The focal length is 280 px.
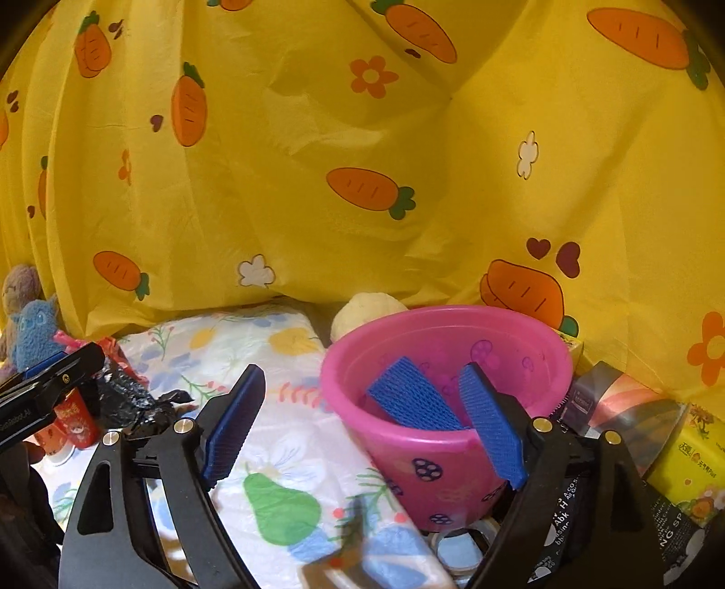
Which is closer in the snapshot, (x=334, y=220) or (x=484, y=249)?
(x=484, y=249)

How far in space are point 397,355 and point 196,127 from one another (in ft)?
1.511

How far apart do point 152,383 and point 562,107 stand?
2.312 feet

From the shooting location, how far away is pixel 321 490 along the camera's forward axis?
0.634ft

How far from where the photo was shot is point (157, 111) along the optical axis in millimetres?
285

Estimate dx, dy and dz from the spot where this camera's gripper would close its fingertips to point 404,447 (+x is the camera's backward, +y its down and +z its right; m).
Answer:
(-0.028, 0.059, 0.027)

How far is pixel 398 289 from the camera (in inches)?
23.01

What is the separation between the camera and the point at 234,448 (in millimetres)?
77

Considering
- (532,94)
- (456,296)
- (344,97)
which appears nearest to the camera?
(532,94)

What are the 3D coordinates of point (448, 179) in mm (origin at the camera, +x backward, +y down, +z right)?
(-485, -224, 169)

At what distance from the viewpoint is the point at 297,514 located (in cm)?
17.1

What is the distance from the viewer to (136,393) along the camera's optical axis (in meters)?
0.245

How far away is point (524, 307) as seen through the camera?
408mm

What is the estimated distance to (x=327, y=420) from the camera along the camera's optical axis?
27.1cm

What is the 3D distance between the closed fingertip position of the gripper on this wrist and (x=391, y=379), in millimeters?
224

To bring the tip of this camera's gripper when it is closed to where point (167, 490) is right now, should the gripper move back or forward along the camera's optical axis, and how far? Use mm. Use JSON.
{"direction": "back", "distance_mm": 84}

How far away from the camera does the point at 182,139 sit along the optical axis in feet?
1.034

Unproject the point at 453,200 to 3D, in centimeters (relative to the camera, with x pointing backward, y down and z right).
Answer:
(-49.5, -18.4, 17.9)

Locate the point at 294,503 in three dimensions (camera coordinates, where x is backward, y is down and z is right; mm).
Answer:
(-181, 171, -54)

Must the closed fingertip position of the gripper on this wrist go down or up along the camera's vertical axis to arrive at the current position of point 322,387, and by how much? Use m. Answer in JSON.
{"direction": "down", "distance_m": 0.041}

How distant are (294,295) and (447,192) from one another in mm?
350

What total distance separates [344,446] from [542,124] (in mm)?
451

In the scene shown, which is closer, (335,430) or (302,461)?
(302,461)

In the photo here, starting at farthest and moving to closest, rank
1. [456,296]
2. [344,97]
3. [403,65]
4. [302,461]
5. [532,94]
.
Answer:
[456,296] → [344,97] → [403,65] → [532,94] → [302,461]

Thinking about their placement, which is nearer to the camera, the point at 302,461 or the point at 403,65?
the point at 302,461

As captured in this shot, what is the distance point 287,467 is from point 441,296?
0.465m

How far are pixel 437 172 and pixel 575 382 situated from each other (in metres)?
0.427
